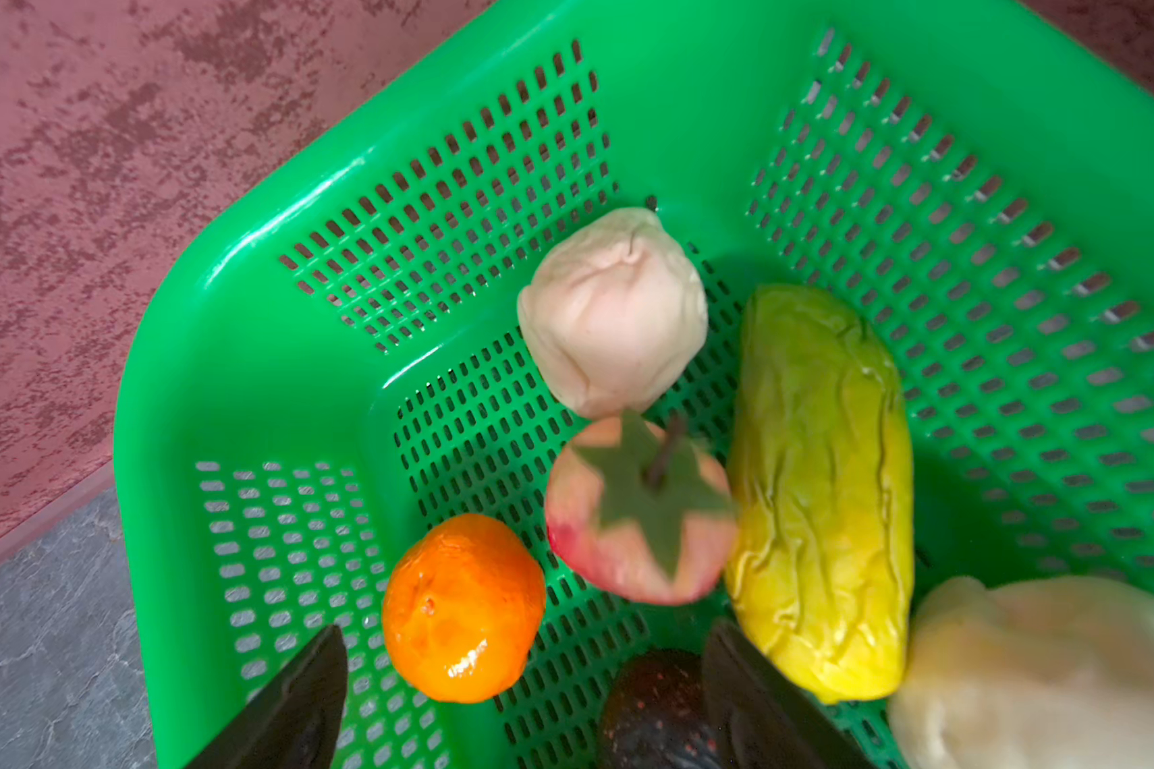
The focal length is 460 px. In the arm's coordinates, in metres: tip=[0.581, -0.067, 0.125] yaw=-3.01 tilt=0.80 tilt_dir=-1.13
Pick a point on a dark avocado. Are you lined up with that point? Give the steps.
Dark avocado: at (650, 730)
Spot straight below the gripper: (587, 596)
Gap right in the picture ≈ 0.024 m
Gap up in the picture ≈ -0.027 m
Picture right, in the arm's axes = (cos(yaw), sin(yaw)) = (cos(-3.01), sin(-3.01)) = (-0.991, -0.131)
Picture up, in the arm's axes = (-sin(yaw), cos(yaw)) = (0.131, -0.991)
Move = gap right × picture right + gap up × picture up = 0.024 × (-0.991, -0.131) + (-0.027) × (0.131, -0.991) = (-0.027, 0.024) m
Goal = tip + move = (0.581, -0.067) + (-0.027, 0.024) = (0.554, -0.043) m
Length of the move = √((-0.027)² + 0.024²) = 0.036 m
Lined up (within 0.02 m)? 0.036 ≥ 0.02, so no
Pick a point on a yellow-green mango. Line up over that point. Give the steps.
Yellow-green mango: at (822, 490)
Spot straight below the gripper: (587, 596)
Gap right in the picture ≈ 0.077 m
Gap up in the picture ≈ 0.032 m
Picture right, in the arm's axes = (cos(yaw), sin(yaw)) = (cos(-3.01), sin(-3.01)) = (-0.991, -0.131)
Picture up, in the arm's axes = (-sin(yaw), cos(yaw)) = (0.131, -0.991)
Move = gap right × picture right + gap up × picture up = 0.077 × (-0.991, -0.131) + 0.032 × (0.131, -0.991) = (-0.072, -0.042) m
Goal = tip + move = (0.581, -0.067) + (-0.072, -0.042) = (0.509, -0.109) m
Length of the move = √((-0.072)² + (-0.042)²) = 0.083 m
Already lined up (within 0.02 m)? 0.083 ≥ 0.02, so no
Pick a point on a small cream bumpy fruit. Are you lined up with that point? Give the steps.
Small cream bumpy fruit: at (613, 311)
Spot straight below the gripper: (587, 596)
Gap right in the picture ≈ 0.022 m
Gap up in the picture ≈ 0.086 m
Picture right, in the arm's axes = (cos(yaw), sin(yaw)) = (cos(-3.01), sin(-3.01)) = (-0.991, -0.131)
Picture up, in the arm's axes = (-sin(yaw), cos(yaw)) = (0.131, -0.991)
Move = gap right × picture right + gap up × picture up = 0.022 × (-0.991, -0.131) + 0.086 × (0.131, -0.991) = (-0.011, -0.088) m
Goal = tip + move = (0.581, -0.067) + (-0.011, -0.088) = (0.570, -0.155) m
Length of the move = √((-0.011)² + (-0.088)²) = 0.089 m
Lined up (within 0.02 m)? 0.089 ≥ 0.02, so no
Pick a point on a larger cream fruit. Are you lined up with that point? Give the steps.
Larger cream fruit: at (1034, 686)
Spot straight below the gripper: (587, 596)
Gap right in the picture ≈ 0.108 m
Gap up in the picture ≈ -0.009 m
Picture right, in the arm's axes = (cos(yaw), sin(yaw)) = (cos(-3.01), sin(-3.01)) = (-0.991, -0.131)
Picture up, in the arm's axes = (-sin(yaw), cos(yaw)) = (0.131, -0.991)
Move = gap right × picture right + gap up × picture up = 0.108 × (-0.991, -0.131) + (-0.009) × (0.131, -0.991) = (-0.108, -0.005) m
Goal = tip + move = (0.581, -0.067) + (-0.108, -0.005) = (0.473, -0.072) m
Length of the move = √((-0.108)² + (-0.005)²) = 0.108 m
Lined up (within 0.02 m)? 0.108 ≥ 0.02, so no
